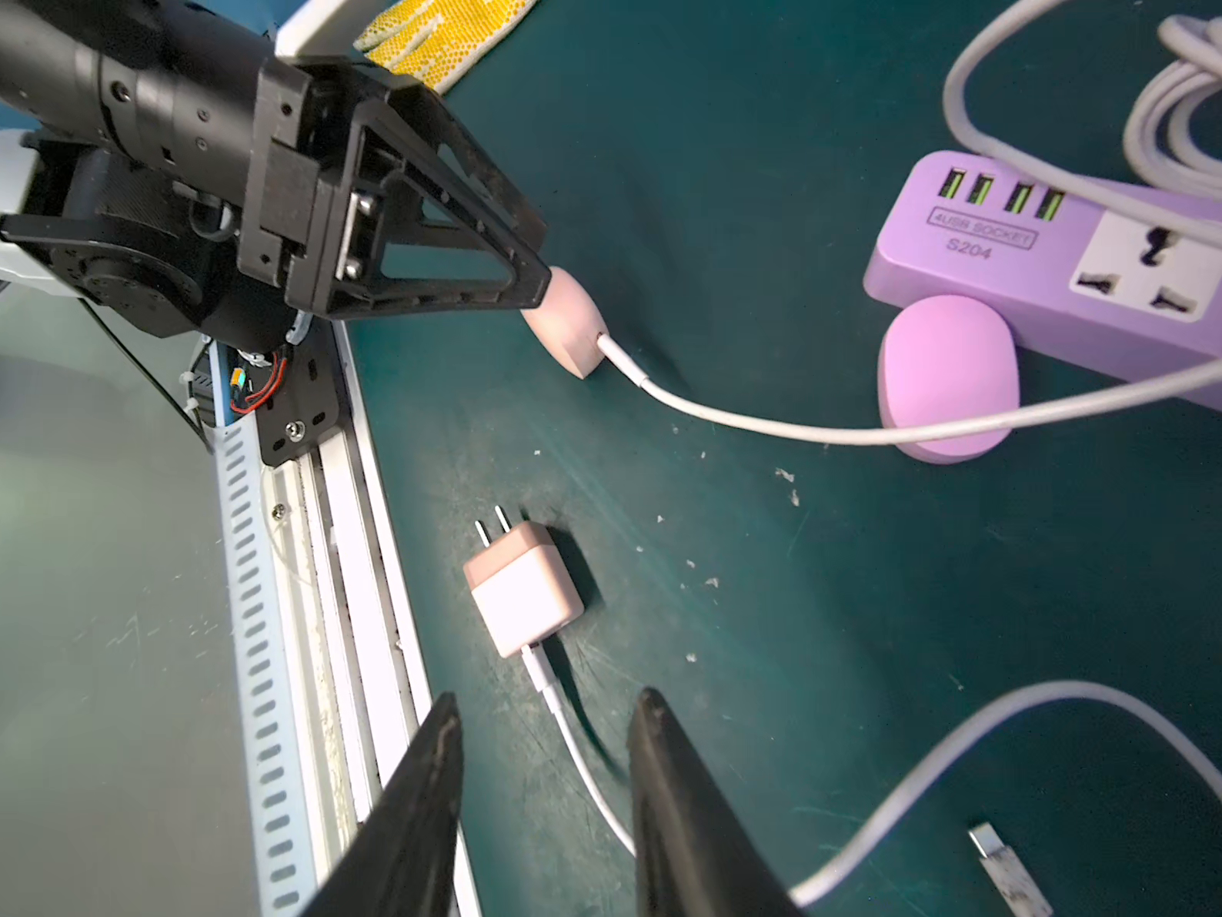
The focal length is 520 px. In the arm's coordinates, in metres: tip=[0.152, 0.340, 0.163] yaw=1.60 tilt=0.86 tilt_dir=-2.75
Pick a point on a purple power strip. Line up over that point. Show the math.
Purple power strip: pixel (1117, 296)
Spot straight below the gripper: (669, 664)
Error right in the picture: about 0.164 m
Error up in the picture: about 0.116 m
Picture right, in the arm's axes = (cos(yaw), sin(yaw)) = (cos(1.60), sin(1.60)) = (-0.029, 1.000)
Picture up, in the arm's axes = (-sin(yaw), cos(yaw)) = (-1.000, -0.029)
Move = error right * picture right + error up * picture up = 0.164 * (-0.029, 1.000) + 0.116 * (-1.000, -0.029) = (-0.121, 0.161) m
Target = tip + move = (0.152, 0.340) + (-0.121, 0.161) = (0.031, 0.501) m
Distance to move = sqrt((-0.121)^2 + 0.161^2) = 0.201 m
Lined up already (within 0.02 m)? 0.201 >= 0.02, so no
